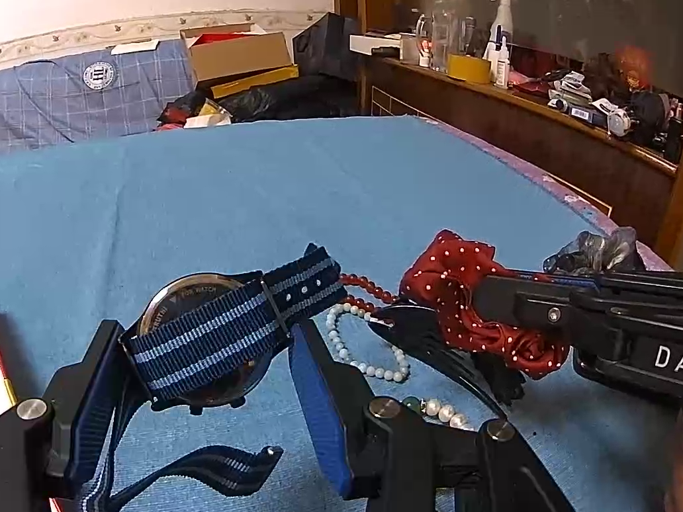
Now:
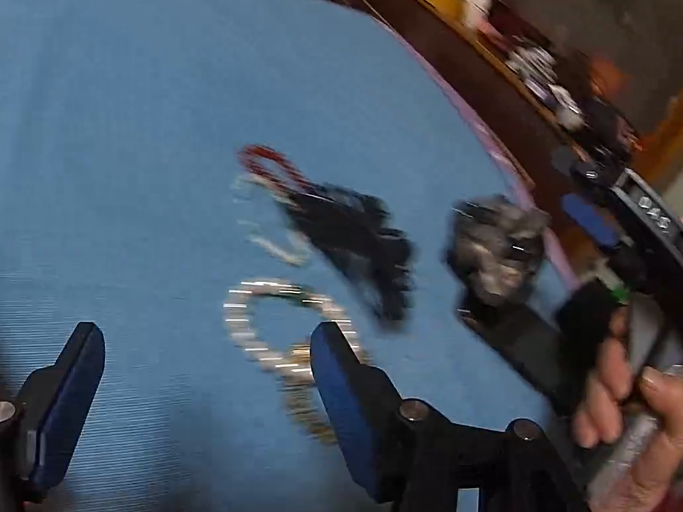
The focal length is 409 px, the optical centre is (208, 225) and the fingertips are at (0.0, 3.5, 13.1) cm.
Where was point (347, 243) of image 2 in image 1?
[439, 341]
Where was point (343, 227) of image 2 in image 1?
[432, 327]
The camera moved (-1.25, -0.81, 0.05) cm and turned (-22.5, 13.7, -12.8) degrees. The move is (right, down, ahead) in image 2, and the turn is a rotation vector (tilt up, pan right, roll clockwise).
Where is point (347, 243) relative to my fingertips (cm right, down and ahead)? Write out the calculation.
In image 1: (439, 341)
Lens distortion: too large to triangulate
Depth by eye ≈ 26.1 cm
Right of the camera ≈ 9.2 cm
Down from the camera ≈ 1.2 cm
Offset = (right, down, depth) − fingertips = (9.2, 1.2, 26.1) − (0.0, 3.5, 13.1) = (9.2, -2.3, 13.0) cm
Between the fingers? no
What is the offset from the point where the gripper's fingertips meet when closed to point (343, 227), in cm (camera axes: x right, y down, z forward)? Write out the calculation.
In image 1: (432, 327)
Lens distortion: too large to triangulate
Depth by eye ≈ 26.4 cm
Right of the camera ≈ 9.1 cm
Down from the camera ≈ 0.2 cm
Offset = (right, down, depth) − fingertips = (9.1, 0.2, 26.4) − (0.0, 3.5, 13.1) = (9.1, -3.3, 13.3) cm
Between the fingers? no
